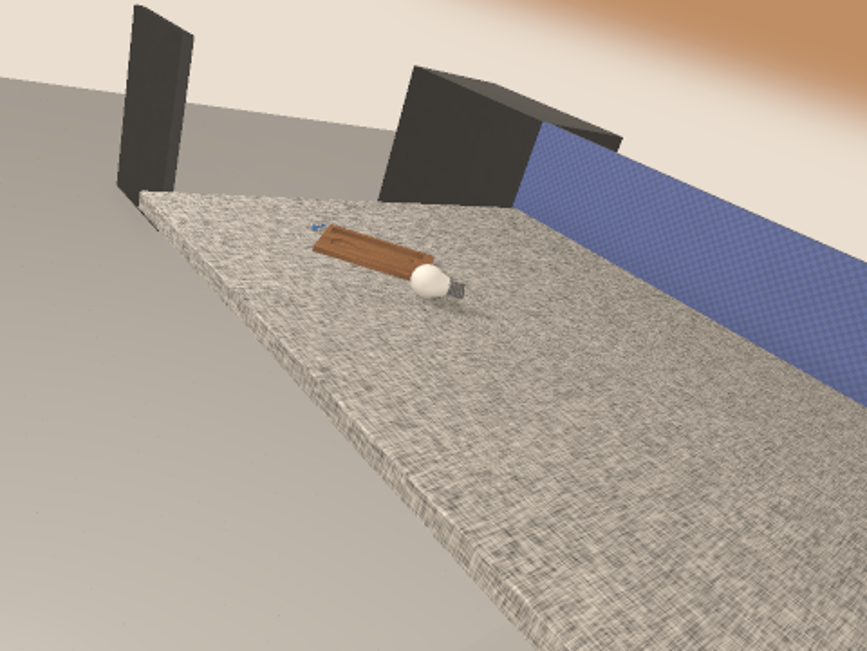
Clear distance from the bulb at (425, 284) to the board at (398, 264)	1.9 cm
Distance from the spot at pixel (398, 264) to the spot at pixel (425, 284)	10.5 cm
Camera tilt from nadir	65°
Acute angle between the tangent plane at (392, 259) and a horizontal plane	3°
